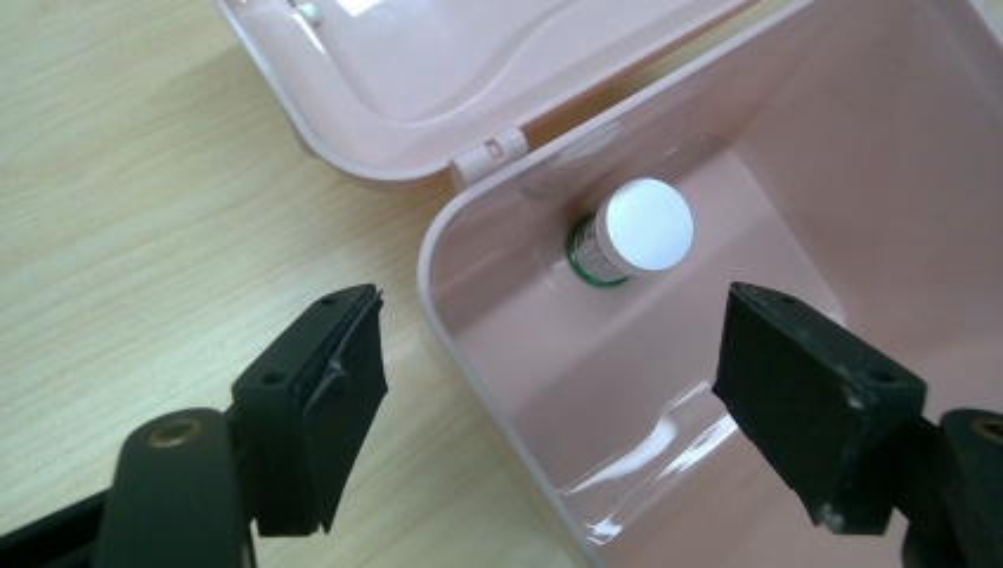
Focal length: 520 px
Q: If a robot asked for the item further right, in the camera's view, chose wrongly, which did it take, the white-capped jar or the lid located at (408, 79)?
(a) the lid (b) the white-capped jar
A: a
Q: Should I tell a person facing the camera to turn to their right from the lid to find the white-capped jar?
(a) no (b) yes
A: a
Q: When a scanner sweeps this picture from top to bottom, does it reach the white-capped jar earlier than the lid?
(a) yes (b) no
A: b
